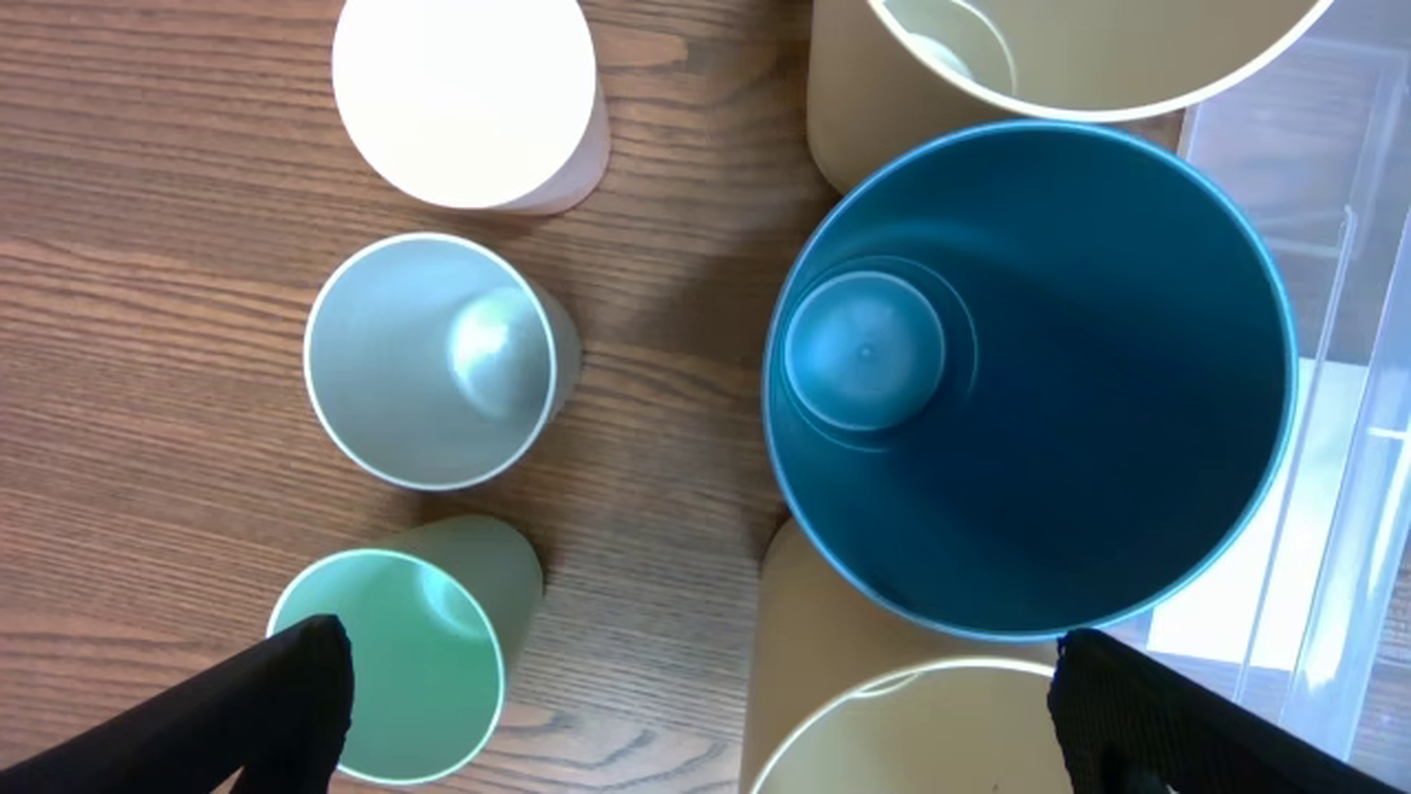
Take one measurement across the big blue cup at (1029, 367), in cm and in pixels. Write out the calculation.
True size ≈ 8.8 cm
Edge pixels: (1029, 122), (1029, 638)
Size in the image = 638 − 122 = 516 px
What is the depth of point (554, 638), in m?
0.306
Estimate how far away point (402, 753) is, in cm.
23.3
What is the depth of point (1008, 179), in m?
0.145
